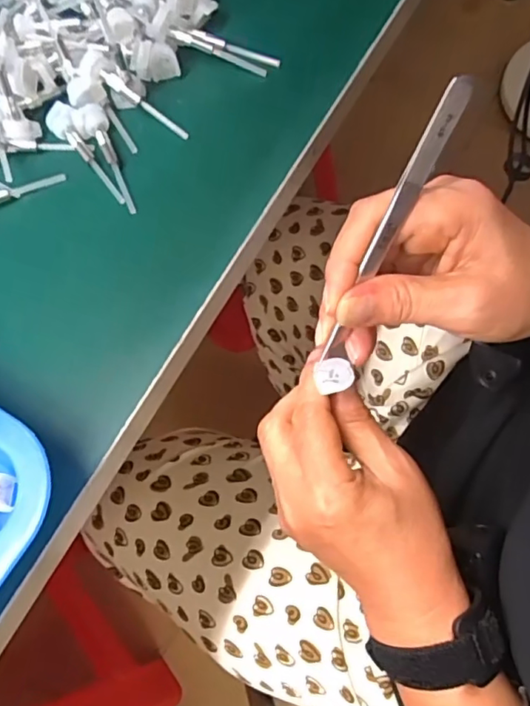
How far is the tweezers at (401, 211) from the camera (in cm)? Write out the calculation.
Edge pixels: (466, 75), (325, 358)
True size parallel to the image plane ≈ 13.4 cm
Size in the image = √((466 - 325)² + (358 - 75)²) = 316 px
Focal length ≈ 560 px
Depth = focal length × true size / size in the image = 560 × 13.4 / 316 = 23.7 cm
